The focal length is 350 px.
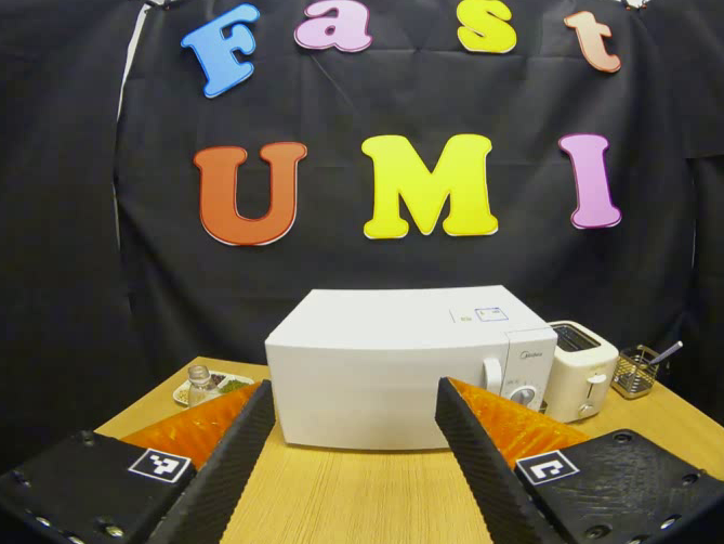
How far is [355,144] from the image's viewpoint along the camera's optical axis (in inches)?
31.71

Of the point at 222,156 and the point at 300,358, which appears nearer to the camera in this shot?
the point at 300,358

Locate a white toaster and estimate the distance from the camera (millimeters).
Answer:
(582, 370), 448 millimeters

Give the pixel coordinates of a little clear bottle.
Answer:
(200,383)

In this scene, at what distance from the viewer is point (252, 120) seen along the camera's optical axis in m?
0.79

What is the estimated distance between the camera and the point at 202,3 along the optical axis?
2.276ft

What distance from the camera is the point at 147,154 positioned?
767 mm

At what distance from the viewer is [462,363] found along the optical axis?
0.42 metres

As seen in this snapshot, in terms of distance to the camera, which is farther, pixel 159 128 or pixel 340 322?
pixel 159 128

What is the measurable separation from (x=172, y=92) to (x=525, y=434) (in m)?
1.09

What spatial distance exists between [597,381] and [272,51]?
114.2cm

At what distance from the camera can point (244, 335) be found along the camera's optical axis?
86.0cm

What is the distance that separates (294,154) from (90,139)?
579mm

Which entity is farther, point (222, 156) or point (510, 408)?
point (222, 156)

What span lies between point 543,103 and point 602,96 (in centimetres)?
20.6

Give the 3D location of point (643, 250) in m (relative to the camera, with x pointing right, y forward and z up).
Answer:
(0.799, 0.746, 0.037)

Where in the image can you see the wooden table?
(350, 521)

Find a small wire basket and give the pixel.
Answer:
[636, 372]

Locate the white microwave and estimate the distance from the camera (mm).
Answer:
(404, 364), 423 mm

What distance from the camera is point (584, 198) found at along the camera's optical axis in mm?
740

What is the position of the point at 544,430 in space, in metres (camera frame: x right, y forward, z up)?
(0.060, 0.094, -0.063)

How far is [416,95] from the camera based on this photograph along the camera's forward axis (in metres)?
0.77
